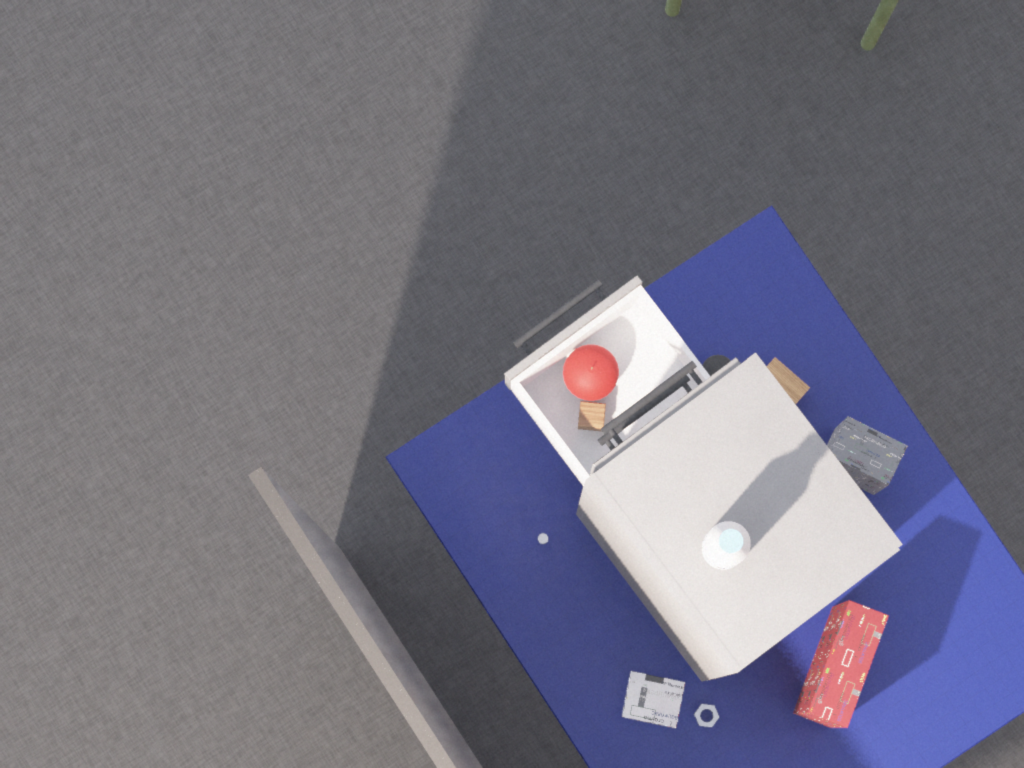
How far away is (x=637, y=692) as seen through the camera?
3.826 meters

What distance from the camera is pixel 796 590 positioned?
3332 millimetres

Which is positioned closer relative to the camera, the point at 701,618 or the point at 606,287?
the point at 701,618

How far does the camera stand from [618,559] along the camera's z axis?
3736 mm

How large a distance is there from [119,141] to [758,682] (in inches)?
70.40

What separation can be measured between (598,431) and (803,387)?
335mm

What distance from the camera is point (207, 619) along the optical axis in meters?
4.794

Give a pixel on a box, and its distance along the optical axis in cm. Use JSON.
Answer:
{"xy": [840, 664], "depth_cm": 365.8}

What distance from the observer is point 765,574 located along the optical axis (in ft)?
10.940

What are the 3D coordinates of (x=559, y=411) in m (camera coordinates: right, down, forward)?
(0.069, 0.040, 3.760)

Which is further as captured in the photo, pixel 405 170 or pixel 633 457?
pixel 405 170

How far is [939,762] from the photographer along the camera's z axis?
3.840 metres

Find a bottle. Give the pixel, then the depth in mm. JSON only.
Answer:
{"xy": [726, 545], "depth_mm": 3218}

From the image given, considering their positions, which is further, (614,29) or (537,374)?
(614,29)

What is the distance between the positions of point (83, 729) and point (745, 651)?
183.7 centimetres

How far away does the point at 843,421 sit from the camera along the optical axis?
12.446 ft

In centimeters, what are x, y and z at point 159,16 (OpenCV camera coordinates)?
(-67.7, -70.6, 494.8)

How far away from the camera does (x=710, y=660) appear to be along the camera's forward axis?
3472 millimetres

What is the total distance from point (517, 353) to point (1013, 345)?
3.069 ft
